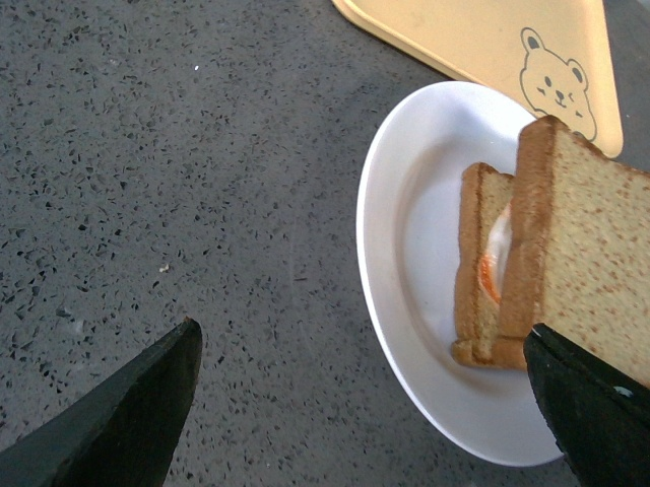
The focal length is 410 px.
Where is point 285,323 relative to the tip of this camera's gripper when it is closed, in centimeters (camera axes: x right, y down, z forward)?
(-2.5, 1.0, 7.1)

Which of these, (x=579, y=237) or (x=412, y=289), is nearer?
(x=579, y=237)

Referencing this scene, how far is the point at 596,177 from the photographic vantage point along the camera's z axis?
190mm

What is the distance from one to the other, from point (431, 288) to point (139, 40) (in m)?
0.18

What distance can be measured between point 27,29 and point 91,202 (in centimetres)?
7.1

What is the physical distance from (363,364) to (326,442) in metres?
0.04

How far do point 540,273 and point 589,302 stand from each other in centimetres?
3.0

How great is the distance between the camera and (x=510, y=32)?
32.1cm

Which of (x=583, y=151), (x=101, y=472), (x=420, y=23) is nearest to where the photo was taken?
(x=101, y=472)

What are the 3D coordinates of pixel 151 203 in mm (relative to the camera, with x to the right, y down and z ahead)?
(-67, -18, 157)

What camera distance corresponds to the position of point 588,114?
1.172 feet

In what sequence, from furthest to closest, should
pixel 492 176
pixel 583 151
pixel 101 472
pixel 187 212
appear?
pixel 492 176
pixel 583 151
pixel 187 212
pixel 101 472

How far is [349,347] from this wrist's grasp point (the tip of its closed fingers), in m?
0.09

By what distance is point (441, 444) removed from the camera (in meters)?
0.20

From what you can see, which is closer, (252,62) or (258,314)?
(258,314)

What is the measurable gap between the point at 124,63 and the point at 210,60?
3.8cm

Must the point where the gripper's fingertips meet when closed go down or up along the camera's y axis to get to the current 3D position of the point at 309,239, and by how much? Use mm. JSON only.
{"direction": "up", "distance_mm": 26}

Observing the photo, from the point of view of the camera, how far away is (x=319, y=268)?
0.613 ft

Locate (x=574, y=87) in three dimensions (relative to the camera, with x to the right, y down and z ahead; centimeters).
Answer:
(22.1, -14.3, 35.6)

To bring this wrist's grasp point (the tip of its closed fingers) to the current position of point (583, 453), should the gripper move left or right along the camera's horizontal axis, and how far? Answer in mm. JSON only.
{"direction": "right", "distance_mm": 44}

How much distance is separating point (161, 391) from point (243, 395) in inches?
3.17

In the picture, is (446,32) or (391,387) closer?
(391,387)

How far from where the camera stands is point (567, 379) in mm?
85

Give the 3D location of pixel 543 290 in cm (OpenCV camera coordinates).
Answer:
(8.9, 1.7, 16.3)

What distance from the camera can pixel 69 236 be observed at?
0.14 m

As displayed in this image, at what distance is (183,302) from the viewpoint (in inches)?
6.06

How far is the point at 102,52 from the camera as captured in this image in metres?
0.16
